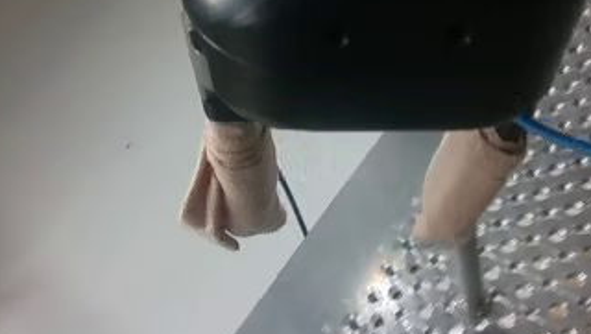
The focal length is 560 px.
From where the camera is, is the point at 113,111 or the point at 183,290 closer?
the point at 183,290

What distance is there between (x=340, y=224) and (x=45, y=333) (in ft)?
3.549

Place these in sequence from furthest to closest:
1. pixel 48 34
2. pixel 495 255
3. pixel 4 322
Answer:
pixel 48 34, pixel 4 322, pixel 495 255

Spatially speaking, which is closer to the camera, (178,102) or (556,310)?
(556,310)

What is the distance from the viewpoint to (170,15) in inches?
63.44

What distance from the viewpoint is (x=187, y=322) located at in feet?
3.766

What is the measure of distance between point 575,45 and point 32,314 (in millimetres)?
1241

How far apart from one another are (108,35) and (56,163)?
0.417 m

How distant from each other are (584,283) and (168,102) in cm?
125.9

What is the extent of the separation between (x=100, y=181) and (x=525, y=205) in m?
1.220

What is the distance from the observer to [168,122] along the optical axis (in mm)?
1411

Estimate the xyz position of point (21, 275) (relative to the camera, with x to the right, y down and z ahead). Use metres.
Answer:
(-0.630, 0.252, 1.320)

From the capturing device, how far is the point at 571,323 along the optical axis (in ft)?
0.970

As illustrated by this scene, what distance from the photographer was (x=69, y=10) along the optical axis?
5.814ft

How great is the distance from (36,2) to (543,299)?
1909 millimetres

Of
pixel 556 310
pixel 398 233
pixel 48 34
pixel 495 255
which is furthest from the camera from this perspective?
pixel 48 34

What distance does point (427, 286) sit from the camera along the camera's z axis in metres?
0.330

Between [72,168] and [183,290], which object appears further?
[72,168]

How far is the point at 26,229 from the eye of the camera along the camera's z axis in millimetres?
1383

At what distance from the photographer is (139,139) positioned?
141.8 cm

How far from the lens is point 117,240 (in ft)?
4.243

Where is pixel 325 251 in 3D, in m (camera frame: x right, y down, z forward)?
(0.020, 0.055, 0.362)

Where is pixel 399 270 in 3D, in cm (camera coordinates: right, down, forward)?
(6.4, 6.4, 34.0)
